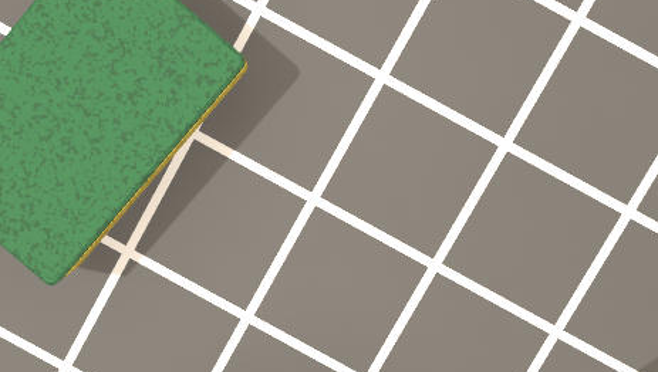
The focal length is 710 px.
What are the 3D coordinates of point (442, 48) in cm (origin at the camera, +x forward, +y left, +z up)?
(22.1, -3.4, 4.2)

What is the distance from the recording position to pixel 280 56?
0.714 ft

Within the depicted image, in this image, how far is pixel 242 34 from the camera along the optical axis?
0.216 metres

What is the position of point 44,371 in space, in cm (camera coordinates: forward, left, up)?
(22.3, 9.2, -6.0)

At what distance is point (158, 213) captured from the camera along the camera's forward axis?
0.723 ft

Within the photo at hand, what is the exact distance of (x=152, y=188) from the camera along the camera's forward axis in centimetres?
21.9

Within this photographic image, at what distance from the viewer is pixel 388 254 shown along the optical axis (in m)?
0.227

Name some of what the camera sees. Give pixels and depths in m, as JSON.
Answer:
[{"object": "sponge", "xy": [77, 110], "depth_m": 0.191}]

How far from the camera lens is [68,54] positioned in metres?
0.189

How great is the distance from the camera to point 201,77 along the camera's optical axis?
192 mm

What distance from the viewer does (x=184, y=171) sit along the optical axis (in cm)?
21.9
